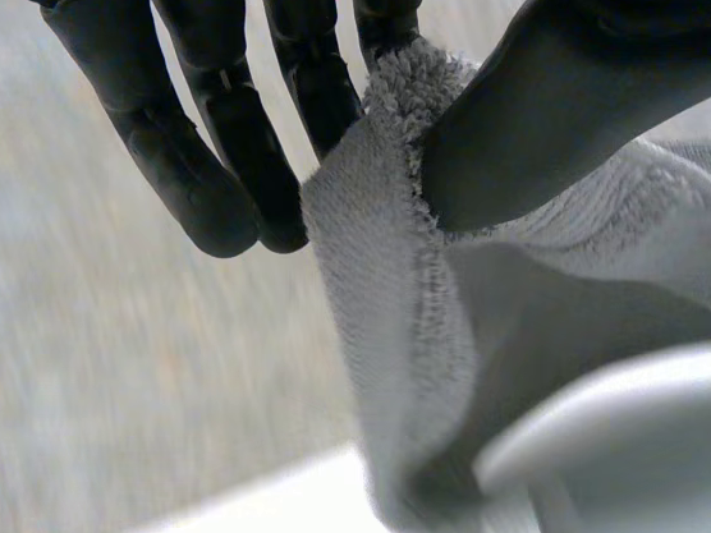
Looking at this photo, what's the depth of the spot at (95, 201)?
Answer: About 48.6cm
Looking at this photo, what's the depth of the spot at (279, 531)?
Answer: About 44.3cm
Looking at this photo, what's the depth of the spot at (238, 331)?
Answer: About 53.1cm
